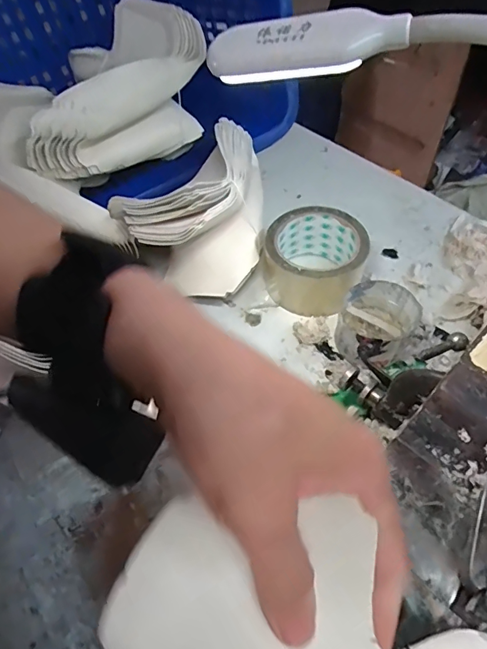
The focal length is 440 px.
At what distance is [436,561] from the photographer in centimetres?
20.2

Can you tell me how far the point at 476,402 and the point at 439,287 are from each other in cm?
25.2

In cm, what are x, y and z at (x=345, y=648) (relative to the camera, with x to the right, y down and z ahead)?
(3.6, 11.6, 15.9)

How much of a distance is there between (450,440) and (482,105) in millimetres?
1562

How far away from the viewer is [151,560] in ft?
0.544

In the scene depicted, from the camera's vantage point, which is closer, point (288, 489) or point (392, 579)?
point (288, 489)

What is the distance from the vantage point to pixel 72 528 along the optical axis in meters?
0.351

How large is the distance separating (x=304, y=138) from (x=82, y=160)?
31.4 centimetres

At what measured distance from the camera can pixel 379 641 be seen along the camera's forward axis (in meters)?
0.158

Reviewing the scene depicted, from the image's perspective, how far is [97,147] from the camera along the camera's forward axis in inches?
18.66

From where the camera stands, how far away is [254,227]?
0.462 m

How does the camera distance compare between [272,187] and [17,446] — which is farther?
[272,187]

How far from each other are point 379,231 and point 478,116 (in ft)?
4.079

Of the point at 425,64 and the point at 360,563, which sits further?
the point at 425,64

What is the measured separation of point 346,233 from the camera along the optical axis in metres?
0.455

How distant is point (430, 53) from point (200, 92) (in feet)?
3.673

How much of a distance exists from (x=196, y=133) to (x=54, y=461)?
1.333ft

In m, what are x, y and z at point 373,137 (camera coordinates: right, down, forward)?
(0.471, -0.677, 1.606)

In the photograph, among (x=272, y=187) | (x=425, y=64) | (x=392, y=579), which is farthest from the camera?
(x=425, y=64)

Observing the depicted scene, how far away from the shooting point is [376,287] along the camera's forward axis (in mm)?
422

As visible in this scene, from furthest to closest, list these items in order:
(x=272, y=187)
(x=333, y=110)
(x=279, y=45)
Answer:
(x=333, y=110) → (x=272, y=187) → (x=279, y=45)

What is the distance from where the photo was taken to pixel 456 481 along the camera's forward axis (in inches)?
8.83

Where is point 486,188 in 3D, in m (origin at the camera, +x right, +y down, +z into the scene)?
(0.424, -0.238, 0.776)
